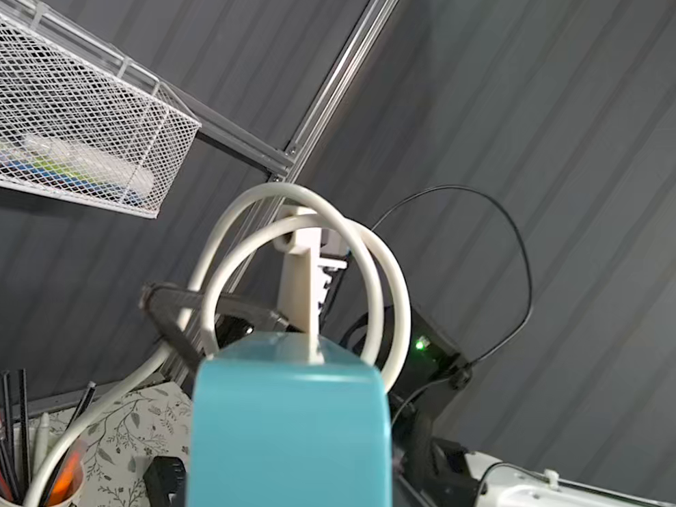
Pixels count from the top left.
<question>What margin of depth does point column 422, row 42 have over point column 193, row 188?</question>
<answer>12 cm.</answer>
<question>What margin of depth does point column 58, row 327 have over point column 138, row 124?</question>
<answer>19 cm.</answer>
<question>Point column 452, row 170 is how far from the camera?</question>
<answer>Roughly 77 cm from the viewpoint.</answer>
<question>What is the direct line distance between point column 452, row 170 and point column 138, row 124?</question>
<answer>It's about 52 cm.</answer>
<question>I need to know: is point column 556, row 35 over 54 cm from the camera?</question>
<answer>Yes</answer>
